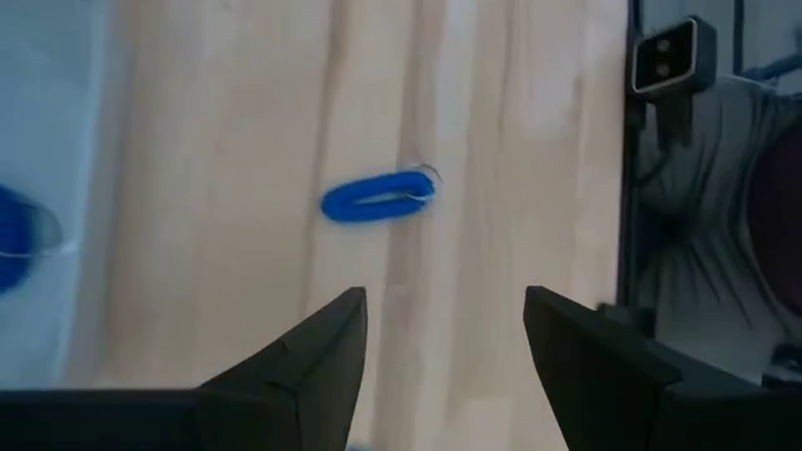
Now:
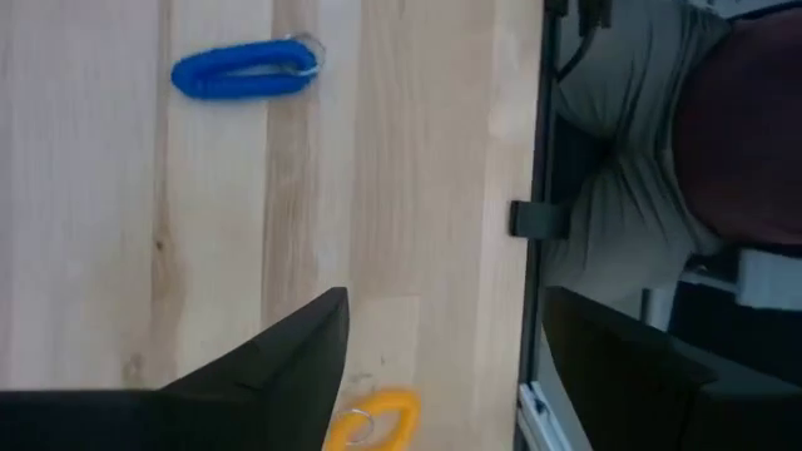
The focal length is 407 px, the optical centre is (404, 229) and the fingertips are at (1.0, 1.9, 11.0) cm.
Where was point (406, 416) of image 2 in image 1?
out of view
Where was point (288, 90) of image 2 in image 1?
[408, 212]
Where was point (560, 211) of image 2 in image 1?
[643, 313]
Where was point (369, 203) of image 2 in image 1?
[469, 310]
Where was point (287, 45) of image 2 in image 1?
[408, 176]
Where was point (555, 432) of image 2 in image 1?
out of view
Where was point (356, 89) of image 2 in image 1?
[462, 208]
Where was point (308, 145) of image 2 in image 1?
[422, 258]
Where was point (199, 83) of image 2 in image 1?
[340, 209]
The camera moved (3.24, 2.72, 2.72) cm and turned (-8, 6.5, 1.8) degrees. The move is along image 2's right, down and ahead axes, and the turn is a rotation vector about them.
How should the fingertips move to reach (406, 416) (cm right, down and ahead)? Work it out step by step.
Same point in image 1: out of view, so can't triangulate
Depth by eye ≈ 24.7 cm
Right of the camera = (x - centre x) * depth / focal length = (406 - 404) * 24.7 / 407 = 0.1 cm
Down from the camera = (y - centre y) * depth / focal length = (416 - 229) * 24.7 / 407 = 11.3 cm
From the fingertips = (right, down, depth) - fingertips = (0.1, 11.3, 24.7) - (1.0, 1.9, 11.0) = (-0.9, 9.4, 13.7) cm
Between the fingers? no
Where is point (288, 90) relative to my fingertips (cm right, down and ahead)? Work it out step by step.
Same point in image 1: (408, 212)
Lens distortion: small
Without the rotation = (408, 212) rotated by (8, -6.5, -1.8) degrees = (360, 155)
Shift in x = 360 - 288 = 72 px
Pixels from centre = 360 - 404 = -44 px
Depth = (focal length * move right - pixels from centre * move ahead) / shift = (407 * 3.24 - (-44) * 2.72) / 72 = (1318.68 - (-119.68)) / 72 = 1438.36 / 72 = 20.0 cm
Right of the camera = (x - centre x) * depth / focal length = (288 - 404) * 20.0 / 407 = -5.7 cm
Down from the camera = (y - centre y) * depth / focal length = (90 - 229) * 20.0 / 407 = -6.8 cm
From the fingertips = (right, down, depth) - fingertips = (-5.7, -6.8, 20.0) - (1.0, 1.9, 11.0) = (-6.7, -8.7, 9.0) cm
Between the fingers? no
